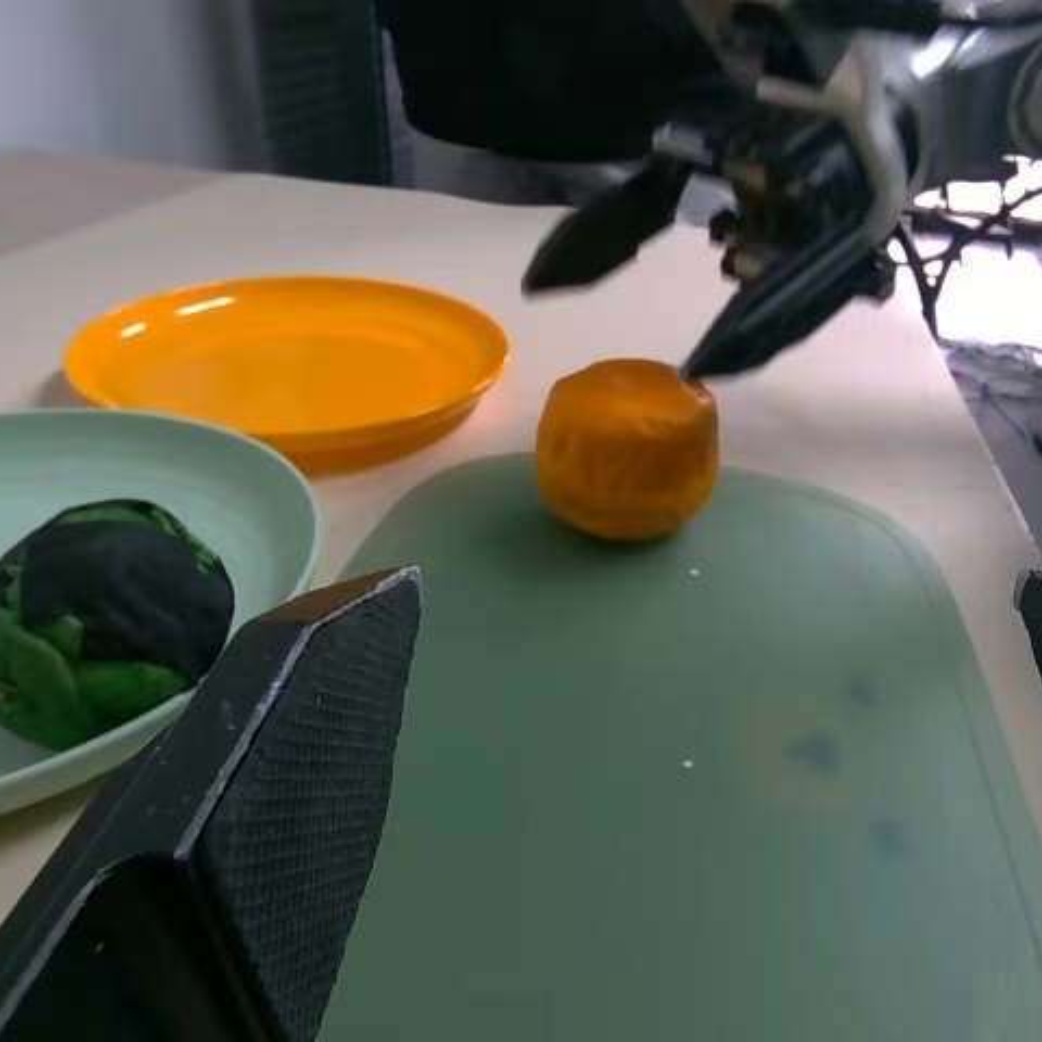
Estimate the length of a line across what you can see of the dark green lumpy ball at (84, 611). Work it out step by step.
Real size: about 5.0 cm
Edges: (41, 529), (138, 713)
Size in pixels = sqrt((138 - 41)^2 + (713 - 529)^2) = 208 px
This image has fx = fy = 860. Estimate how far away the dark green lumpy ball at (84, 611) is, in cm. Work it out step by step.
Depth = focal length * real size / size in pixels = 860 * 5.0 / 208 = 20.7 cm
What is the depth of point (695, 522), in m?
0.334
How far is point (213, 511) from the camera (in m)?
0.301
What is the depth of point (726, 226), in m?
0.319
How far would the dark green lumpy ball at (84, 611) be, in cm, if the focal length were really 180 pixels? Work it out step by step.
Depth = focal length * real size / size in pixels = 180 * 5.0 / 208 = 4.3 cm
